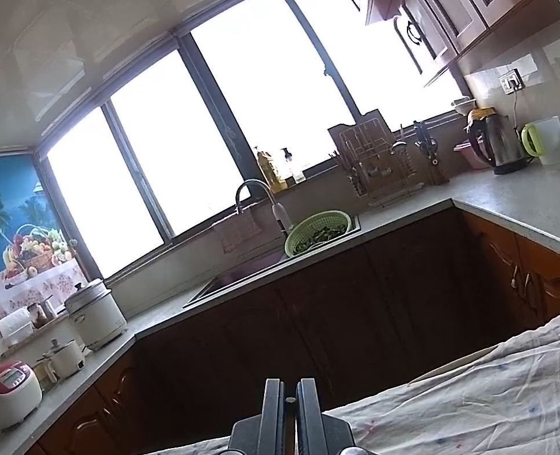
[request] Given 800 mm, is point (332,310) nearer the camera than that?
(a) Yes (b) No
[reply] b
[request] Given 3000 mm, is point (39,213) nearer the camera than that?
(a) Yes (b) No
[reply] a
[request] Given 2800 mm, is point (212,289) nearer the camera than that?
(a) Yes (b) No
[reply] a
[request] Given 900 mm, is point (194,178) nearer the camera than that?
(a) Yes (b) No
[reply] b
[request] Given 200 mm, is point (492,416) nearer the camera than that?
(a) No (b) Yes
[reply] a
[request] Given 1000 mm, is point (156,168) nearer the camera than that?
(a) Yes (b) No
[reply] b
